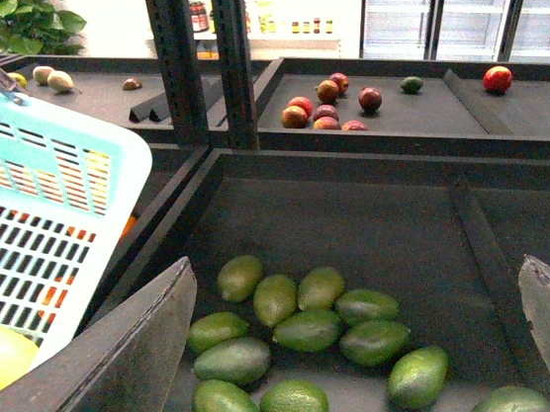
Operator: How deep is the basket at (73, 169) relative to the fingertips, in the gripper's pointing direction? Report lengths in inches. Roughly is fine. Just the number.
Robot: 11
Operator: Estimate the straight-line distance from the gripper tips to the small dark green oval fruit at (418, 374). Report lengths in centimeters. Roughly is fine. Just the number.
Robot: 44
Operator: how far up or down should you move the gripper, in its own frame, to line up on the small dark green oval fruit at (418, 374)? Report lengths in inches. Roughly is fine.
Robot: 15 down
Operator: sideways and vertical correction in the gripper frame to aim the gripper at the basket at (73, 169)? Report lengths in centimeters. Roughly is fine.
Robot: 26 to the left, 12 down
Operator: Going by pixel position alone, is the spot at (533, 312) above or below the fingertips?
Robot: below
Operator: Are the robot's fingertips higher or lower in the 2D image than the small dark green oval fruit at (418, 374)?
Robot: higher
